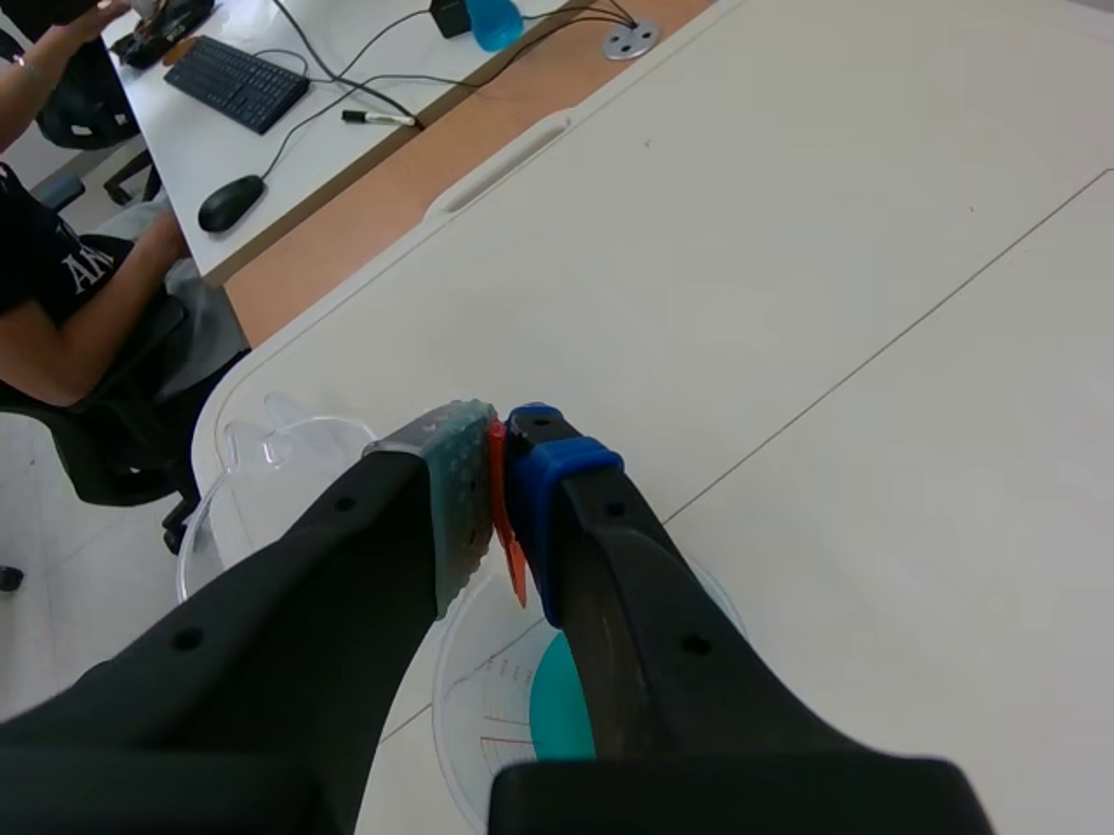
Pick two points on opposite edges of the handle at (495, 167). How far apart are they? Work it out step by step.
Real size ≈ 12.4 cm
Edge pixels: (426, 220), (569, 113)
Size in the image = √((569 - 426)² + (220 - 113)²) = 179 px
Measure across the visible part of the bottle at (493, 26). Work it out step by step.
Real size ≈ 6.7 cm
Edge pixels: (472, 26), (523, 26)
Size in the image = 523 - 472 = 51 px
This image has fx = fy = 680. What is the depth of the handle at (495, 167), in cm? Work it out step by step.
Depth = focal length × real size / size in the image = 680 × 12.4 / 179 = 47.1 cm
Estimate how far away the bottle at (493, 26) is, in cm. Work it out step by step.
Depth = focal length × real size / size in the image = 680 × 6.7 / 51 = 89.3 cm
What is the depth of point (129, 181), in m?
2.55
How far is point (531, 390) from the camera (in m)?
0.36
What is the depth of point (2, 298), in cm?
84.7
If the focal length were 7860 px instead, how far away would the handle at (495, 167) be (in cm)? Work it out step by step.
Depth = focal length × real size / size in the image = 7860 × 12.4 / 179 = 544.5 cm
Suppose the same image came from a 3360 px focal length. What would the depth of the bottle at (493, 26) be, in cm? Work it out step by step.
Depth = focal length × real size / size in the image = 3360 × 6.7 / 51 = 441.4 cm
